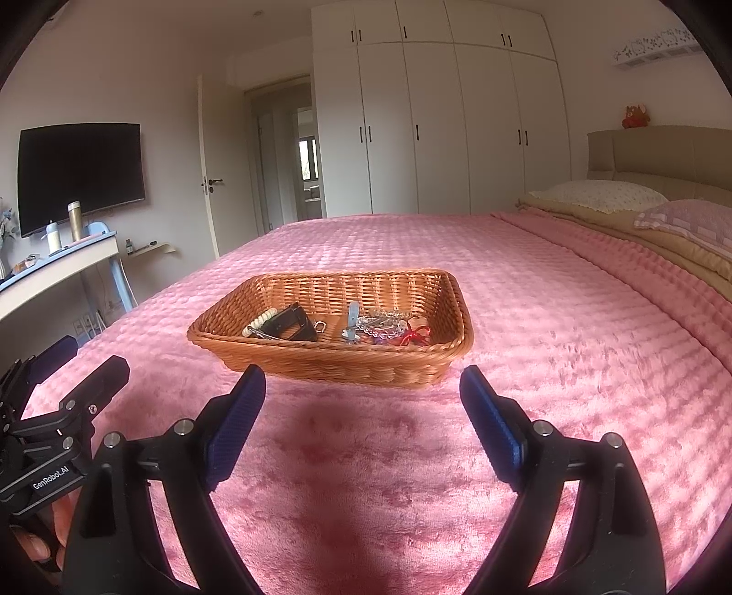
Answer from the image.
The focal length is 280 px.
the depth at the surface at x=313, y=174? It's about 432.5 centimeters away.
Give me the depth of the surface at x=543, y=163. About 174.7 centimeters.
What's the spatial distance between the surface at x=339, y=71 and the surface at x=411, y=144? Estimated: 83.6 centimeters.
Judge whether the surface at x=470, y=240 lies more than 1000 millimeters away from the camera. No.
